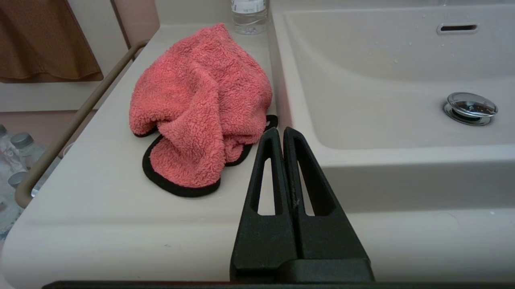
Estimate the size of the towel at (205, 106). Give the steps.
Physical span ≈ 15.0 cm
Opposite edges: (143, 162), (256, 62)
Span in pixels = √((256 - 143)² + (162 - 62)²) = 151 px
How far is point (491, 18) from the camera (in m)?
0.427
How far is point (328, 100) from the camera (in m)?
0.411
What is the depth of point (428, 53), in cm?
45.0
